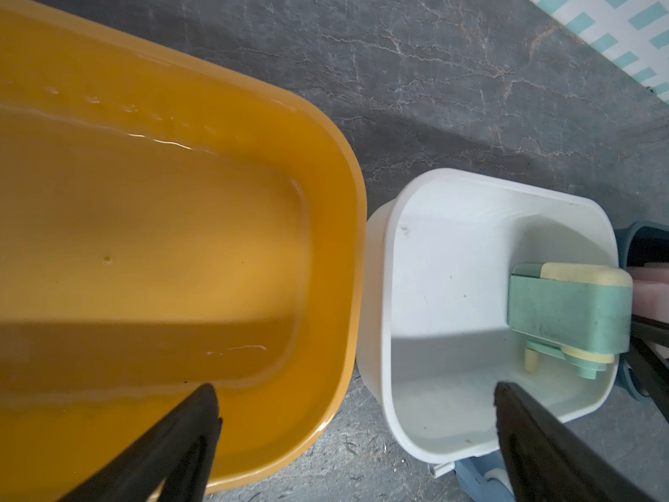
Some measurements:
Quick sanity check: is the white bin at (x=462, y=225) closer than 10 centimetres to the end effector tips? no
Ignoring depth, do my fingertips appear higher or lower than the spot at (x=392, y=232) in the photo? lower
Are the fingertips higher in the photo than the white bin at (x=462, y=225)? no
